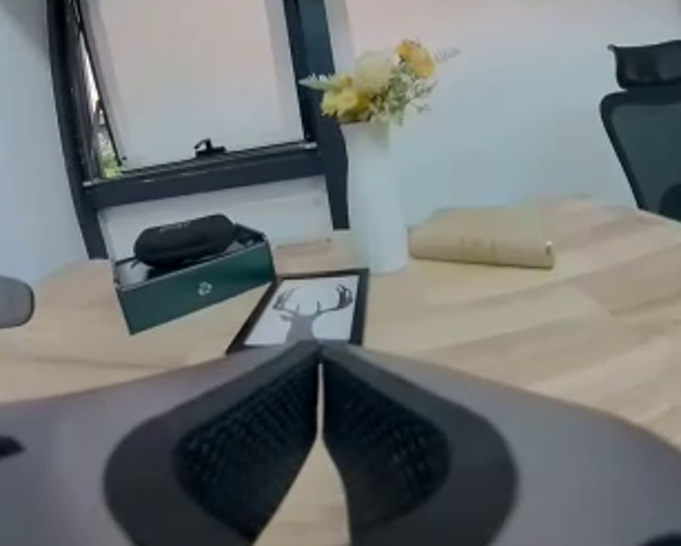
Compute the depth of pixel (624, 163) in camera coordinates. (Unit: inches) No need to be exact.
27

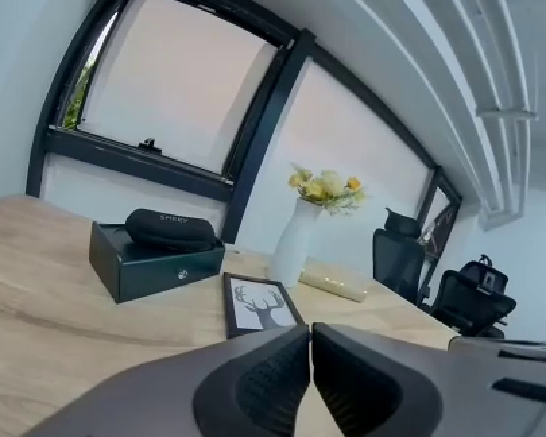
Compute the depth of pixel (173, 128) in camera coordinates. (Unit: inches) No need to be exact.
36

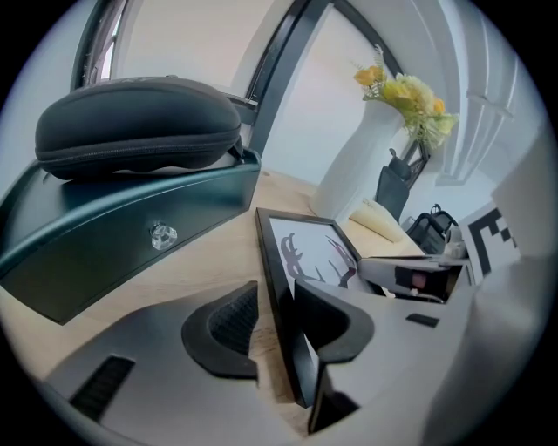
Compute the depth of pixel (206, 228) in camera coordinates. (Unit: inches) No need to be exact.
5

